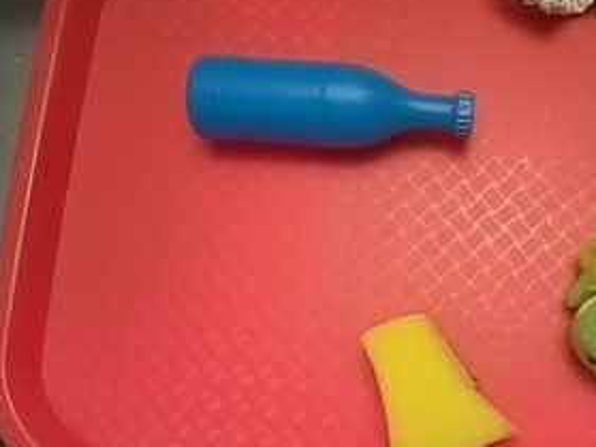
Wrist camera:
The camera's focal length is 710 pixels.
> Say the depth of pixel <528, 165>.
29.8 centimeters.
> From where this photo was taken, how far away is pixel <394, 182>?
30.5 centimeters.
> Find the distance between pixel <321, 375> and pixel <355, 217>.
6.8 centimeters.
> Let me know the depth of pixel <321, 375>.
28.8 centimeters.
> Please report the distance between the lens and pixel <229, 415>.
28.9 centimeters.
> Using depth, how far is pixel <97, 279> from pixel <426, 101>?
15.7 centimeters.
